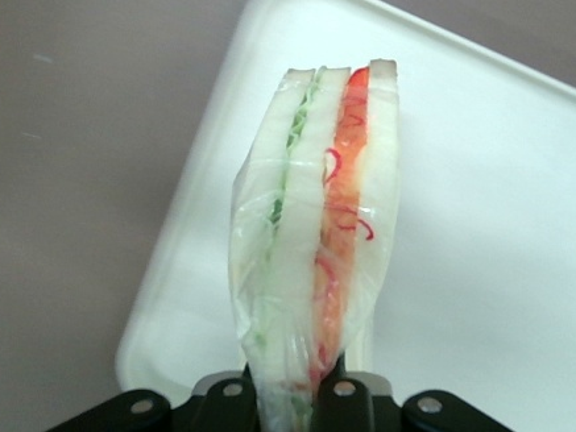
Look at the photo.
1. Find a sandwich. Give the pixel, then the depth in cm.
(313, 245), 13.2 cm
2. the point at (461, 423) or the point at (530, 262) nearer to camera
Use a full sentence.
Measured from the camera, the closer of the point at (461, 423) and the point at (530, 262) is the point at (461, 423).
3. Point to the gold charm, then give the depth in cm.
I don't see any gold charm in this image.
